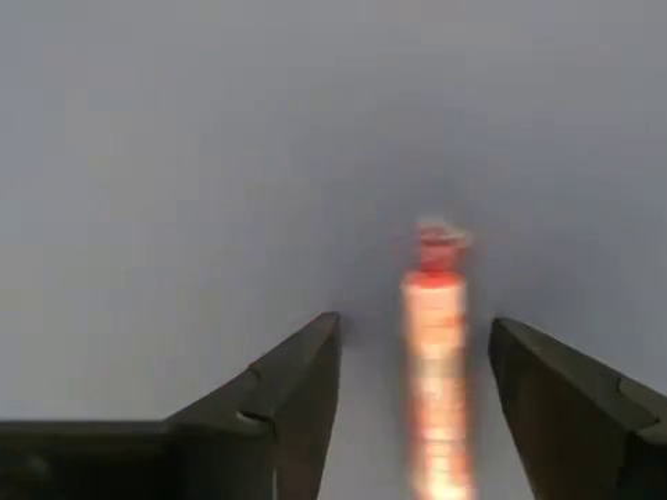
Who is nearer to the camera, pixel [450, 127] or pixel [56, 278]?
=> pixel [450, 127]
What is the distance between the camera and pixel [211, 36] in cm? A rough figure will do. Just the number.
=> 10
Please compute the straight-line distance between pixel [111, 238] and pixel [56, 278]. Answer in cm. A rough figure will do. Just the number.
=> 2
